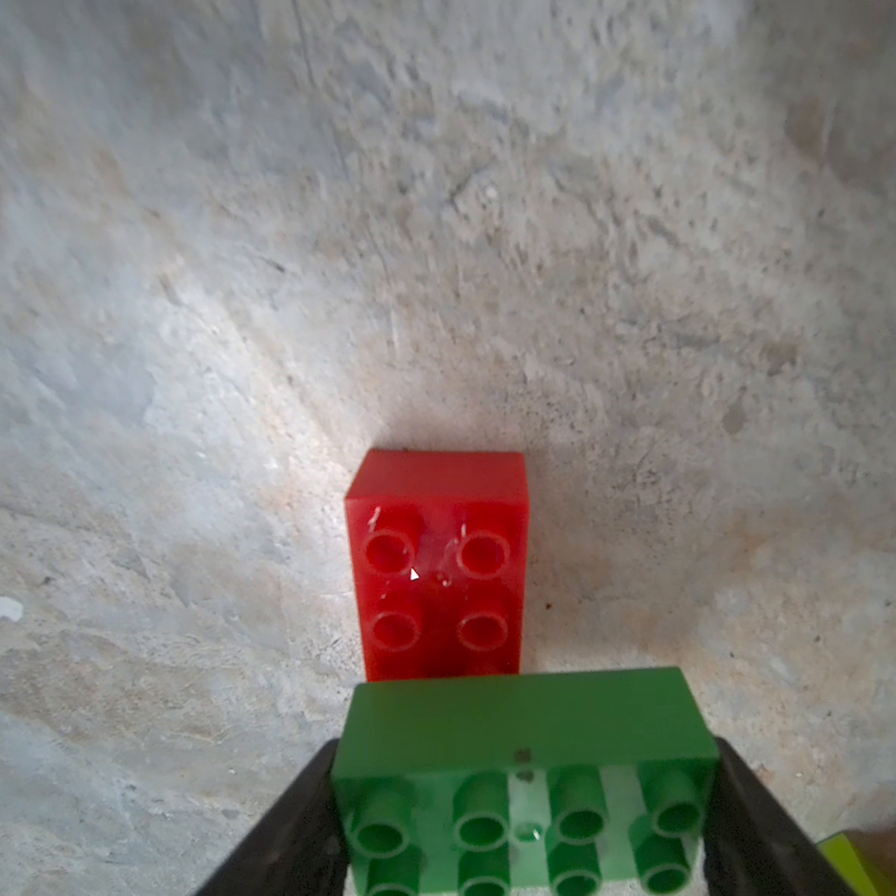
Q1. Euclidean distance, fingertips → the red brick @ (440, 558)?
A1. I'd put it at 1.5 inches.

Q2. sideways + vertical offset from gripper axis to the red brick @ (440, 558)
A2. The in-plane displacement from the gripper axis to the red brick @ (440, 558) amounts to 0.6 inches left and 1.4 inches up.

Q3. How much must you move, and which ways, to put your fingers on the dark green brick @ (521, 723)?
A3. That's 0.0 inches right, 0.5 inches up and 0.1 inches back.

